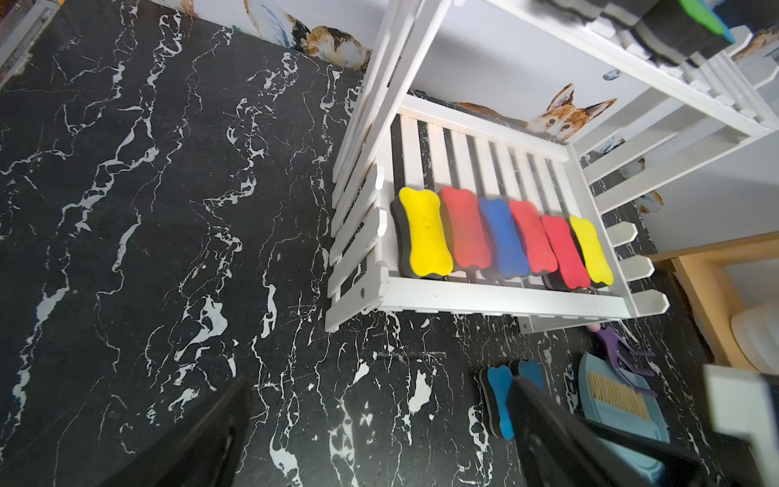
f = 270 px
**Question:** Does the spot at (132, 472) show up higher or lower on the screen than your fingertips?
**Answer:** lower

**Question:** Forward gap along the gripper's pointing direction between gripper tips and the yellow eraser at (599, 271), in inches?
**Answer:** 6.6

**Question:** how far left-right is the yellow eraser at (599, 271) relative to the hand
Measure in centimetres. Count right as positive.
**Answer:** +21.9

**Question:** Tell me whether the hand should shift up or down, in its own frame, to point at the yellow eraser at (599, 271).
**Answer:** down

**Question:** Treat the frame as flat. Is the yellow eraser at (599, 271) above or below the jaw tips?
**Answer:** above

